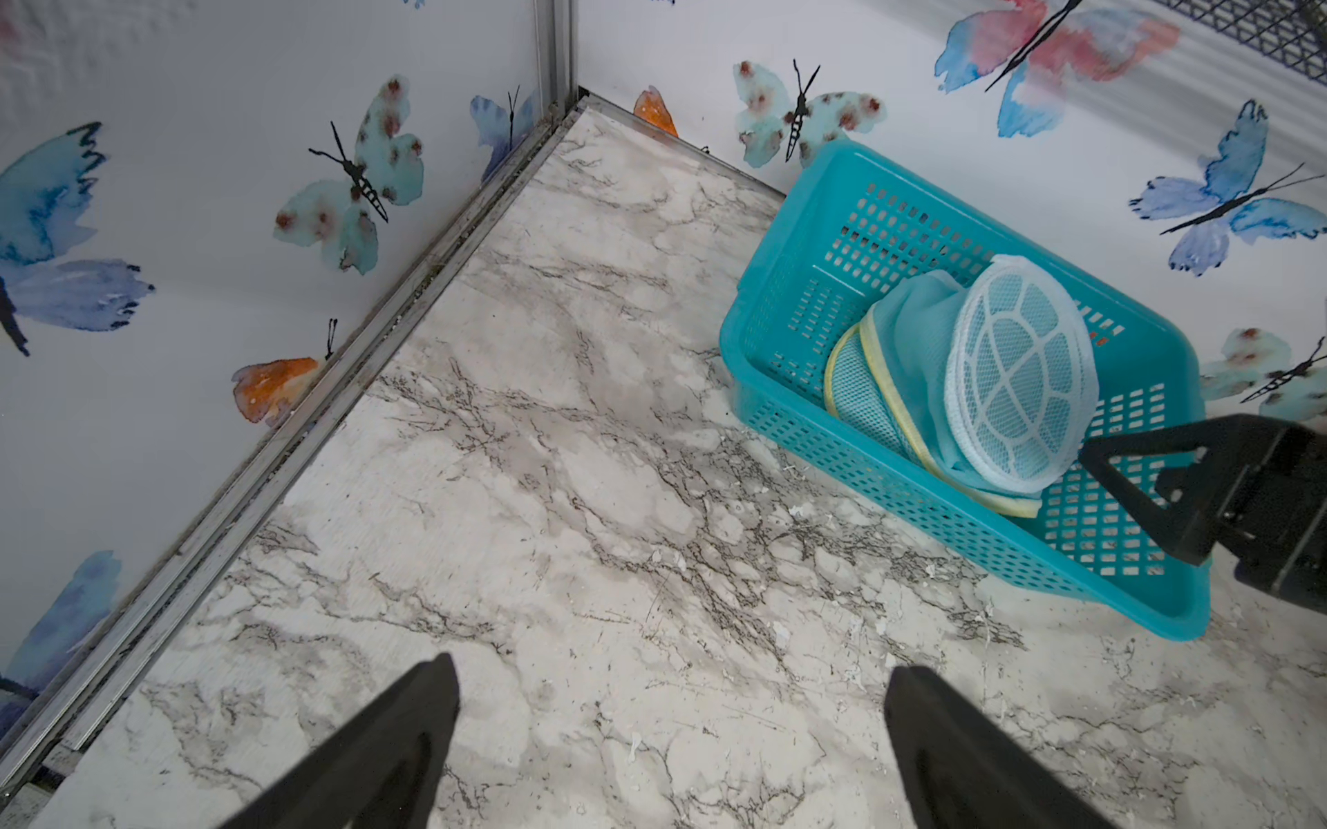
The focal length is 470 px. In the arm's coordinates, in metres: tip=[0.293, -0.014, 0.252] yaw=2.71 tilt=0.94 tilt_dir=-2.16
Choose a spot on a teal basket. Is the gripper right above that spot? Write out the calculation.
Teal basket: at (864, 229)
Where the gripper would land: (594, 670)
Error right in the picture ≈ 0.221 m
Error up in the picture ≈ 0.345 m
Picture right, in the arm's axes = (cos(yaw), sin(yaw)) = (cos(2.71), sin(2.71)) = (-0.908, 0.418)
Picture up, in the arm's axes = (-sin(yaw), cos(yaw)) = (-0.418, -0.908)
Move = error right × picture right + error up × picture up = 0.221 × (-0.908, 0.418) + 0.345 × (-0.418, -0.908) = (-0.345, -0.221) m
New position = tip + move = (0.293, -0.014) + (-0.345, -0.221) = (-0.052, -0.235) m
Distance to move = √((-0.345)² + (-0.221)²) = 0.410 m
Lined up (within 0.02 m)? 0.410 ≥ 0.02, so no
